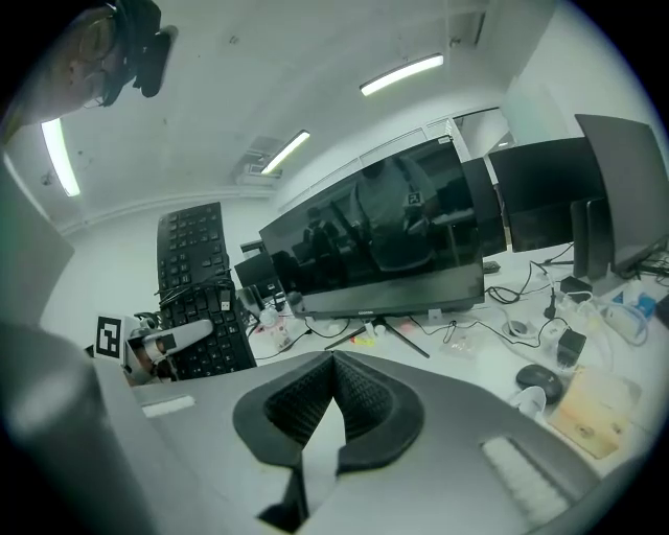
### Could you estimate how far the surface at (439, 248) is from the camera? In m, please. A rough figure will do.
0.30 m from the camera.

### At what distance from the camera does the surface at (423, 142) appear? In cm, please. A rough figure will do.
Approximately 24 cm.

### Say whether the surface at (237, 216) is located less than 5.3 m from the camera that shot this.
yep

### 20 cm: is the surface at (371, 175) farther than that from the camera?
yep

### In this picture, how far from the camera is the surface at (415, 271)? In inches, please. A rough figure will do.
13 in, roughly.

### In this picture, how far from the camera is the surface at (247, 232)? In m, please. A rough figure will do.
It's about 3.30 m away.

